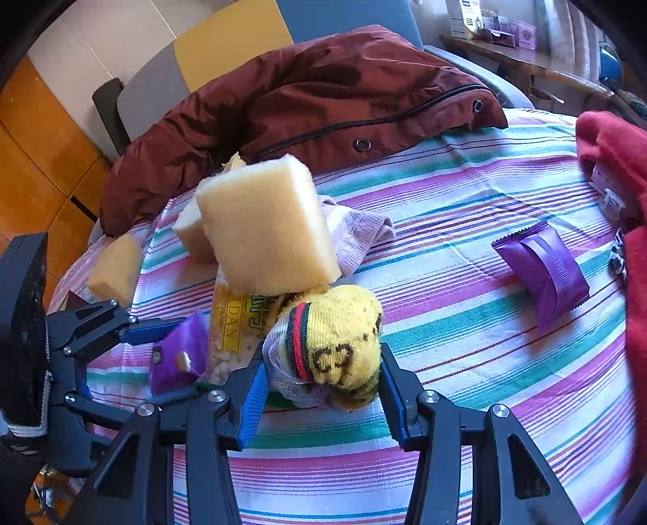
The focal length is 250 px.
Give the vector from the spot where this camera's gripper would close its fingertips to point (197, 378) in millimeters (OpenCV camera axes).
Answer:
(-78, 22, 3)

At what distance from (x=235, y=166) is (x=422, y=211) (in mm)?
155

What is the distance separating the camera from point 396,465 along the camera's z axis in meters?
0.098

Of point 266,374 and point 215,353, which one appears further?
point 215,353

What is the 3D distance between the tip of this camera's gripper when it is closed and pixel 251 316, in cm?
4.5

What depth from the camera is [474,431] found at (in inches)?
2.40

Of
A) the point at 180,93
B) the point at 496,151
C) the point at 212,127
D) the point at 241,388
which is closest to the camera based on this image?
the point at 241,388

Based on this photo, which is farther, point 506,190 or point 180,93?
point 180,93

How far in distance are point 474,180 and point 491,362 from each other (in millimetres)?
142

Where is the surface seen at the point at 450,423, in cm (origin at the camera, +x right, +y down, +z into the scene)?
(4.0, 4.3, 6.1)

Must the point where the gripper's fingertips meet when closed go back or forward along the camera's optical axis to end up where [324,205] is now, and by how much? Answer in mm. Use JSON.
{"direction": "forward", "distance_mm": 30}

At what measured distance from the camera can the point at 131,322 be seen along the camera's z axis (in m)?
0.143

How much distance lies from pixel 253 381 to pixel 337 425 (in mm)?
60

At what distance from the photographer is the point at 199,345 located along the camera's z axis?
147 millimetres

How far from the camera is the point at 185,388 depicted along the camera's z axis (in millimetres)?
129

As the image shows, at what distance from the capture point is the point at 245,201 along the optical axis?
0.346ft

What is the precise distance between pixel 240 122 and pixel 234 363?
0.895 ft

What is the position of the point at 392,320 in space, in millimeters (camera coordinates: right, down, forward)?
(40, 22, 138)

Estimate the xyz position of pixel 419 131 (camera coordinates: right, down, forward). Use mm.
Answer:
(87, -135, 180)

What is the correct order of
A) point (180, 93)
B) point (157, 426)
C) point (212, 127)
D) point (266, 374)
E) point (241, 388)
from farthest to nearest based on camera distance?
1. point (180, 93)
2. point (212, 127)
3. point (266, 374)
4. point (241, 388)
5. point (157, 426)

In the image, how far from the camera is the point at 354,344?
0.090 meters

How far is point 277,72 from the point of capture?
0.650 feet

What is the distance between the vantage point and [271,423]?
0.127 meters

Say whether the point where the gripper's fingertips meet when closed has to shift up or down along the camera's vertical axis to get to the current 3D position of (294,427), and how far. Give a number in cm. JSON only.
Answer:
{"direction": "down", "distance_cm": 4.5}

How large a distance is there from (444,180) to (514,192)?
6.3 cm

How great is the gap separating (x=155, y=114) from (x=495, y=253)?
3.462 ft

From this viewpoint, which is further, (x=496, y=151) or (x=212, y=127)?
(x=212, y=127)
